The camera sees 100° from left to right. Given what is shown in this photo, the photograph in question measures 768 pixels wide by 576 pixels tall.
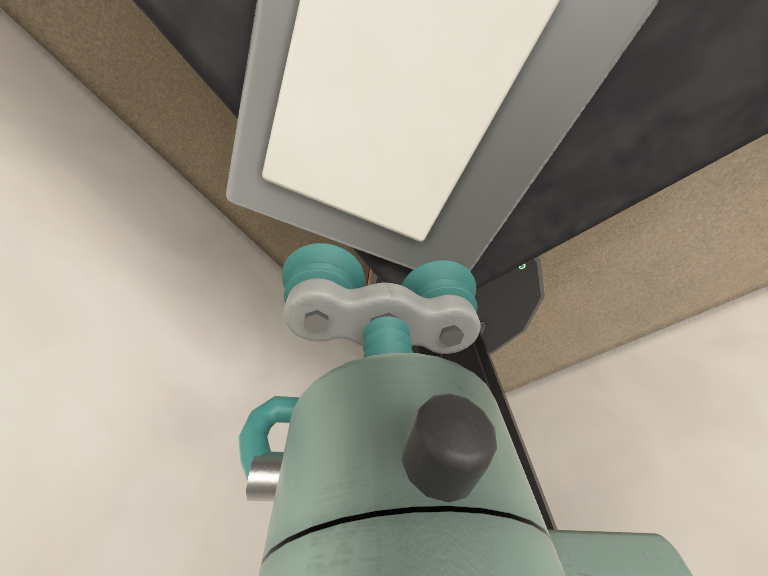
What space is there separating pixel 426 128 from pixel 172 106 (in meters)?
0.986

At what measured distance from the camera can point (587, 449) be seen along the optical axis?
1327mm

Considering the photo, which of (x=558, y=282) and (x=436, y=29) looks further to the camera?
(x=558, y=282)

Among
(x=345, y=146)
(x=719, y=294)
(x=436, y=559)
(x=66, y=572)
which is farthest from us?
(x=719, y=294)

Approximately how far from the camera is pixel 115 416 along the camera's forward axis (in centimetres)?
56.7

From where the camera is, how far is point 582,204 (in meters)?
0.328

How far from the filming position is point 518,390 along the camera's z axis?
1675mm

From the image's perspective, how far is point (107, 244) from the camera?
2.328 feet

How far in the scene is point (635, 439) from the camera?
1256 mm

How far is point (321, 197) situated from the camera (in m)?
0.288

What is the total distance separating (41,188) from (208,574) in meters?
0.808

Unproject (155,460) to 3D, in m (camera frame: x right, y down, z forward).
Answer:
(-0.414, 0.313, 0.584)

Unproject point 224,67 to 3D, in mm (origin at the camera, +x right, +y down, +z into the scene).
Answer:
(-126, -175, 255)

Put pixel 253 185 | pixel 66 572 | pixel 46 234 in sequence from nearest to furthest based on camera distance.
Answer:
1. pixel 253 185
2. pixel 66 572
3. pixel 46 234

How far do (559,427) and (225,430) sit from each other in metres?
1.385

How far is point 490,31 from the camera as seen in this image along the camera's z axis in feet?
0.732

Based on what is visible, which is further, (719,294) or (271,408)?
(719,294)

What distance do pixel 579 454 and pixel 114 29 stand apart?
2066mm

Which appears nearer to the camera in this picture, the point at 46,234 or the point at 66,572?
the point at 66,572

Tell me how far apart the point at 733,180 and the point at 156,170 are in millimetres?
1830

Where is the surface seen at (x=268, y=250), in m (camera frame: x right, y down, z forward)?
(-0.424, -0.138, 1.183)

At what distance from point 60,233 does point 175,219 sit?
0.286 meters

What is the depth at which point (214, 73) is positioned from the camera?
258 mm
